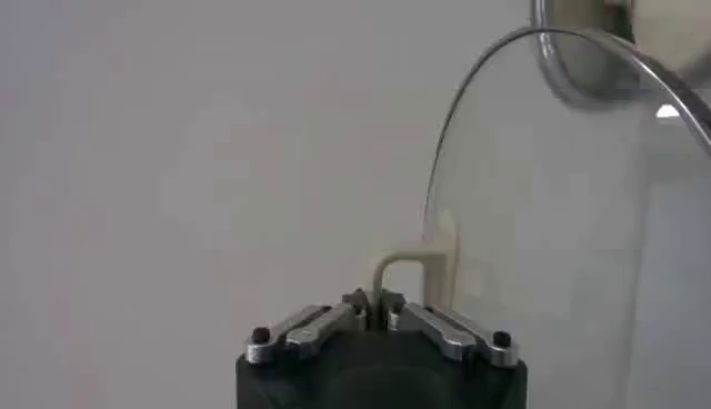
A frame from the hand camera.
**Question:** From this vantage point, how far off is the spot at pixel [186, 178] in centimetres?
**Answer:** 54.8 cm

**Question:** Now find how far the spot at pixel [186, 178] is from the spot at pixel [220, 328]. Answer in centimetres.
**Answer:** 25.6 cm

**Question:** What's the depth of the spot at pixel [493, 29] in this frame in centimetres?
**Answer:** 48.4 cm

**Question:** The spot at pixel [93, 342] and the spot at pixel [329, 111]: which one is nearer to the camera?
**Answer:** The spot at pixel [329, 111]

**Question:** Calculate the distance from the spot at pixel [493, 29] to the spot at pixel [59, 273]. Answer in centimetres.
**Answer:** 74.9 cm

